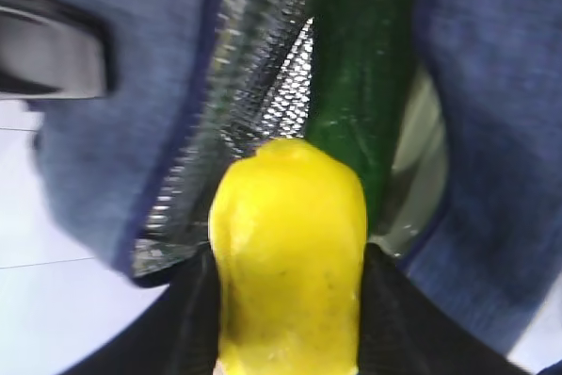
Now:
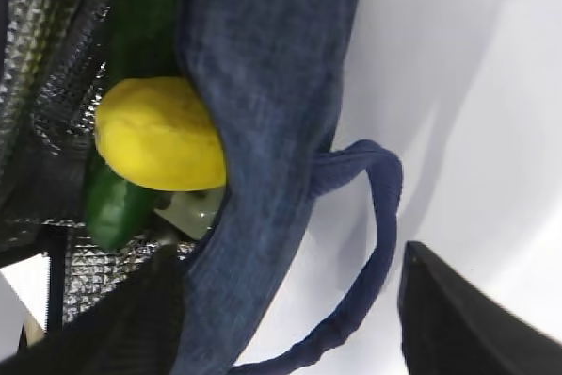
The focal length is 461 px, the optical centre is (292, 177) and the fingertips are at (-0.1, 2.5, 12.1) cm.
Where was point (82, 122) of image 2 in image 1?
[261, 125]
